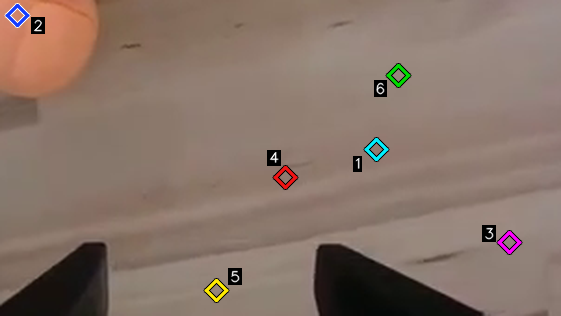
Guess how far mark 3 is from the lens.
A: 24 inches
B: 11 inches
B: 11 inches
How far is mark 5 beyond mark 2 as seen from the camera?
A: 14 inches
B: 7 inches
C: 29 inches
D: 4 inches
D: 4 inches
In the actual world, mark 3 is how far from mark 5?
5 inches
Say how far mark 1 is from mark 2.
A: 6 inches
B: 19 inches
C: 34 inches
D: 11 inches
A: 6 inches
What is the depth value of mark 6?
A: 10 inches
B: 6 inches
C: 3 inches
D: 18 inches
A: 10 inches
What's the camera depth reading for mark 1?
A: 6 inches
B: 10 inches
B: 10 inches
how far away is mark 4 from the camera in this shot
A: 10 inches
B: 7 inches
A: 10 inches
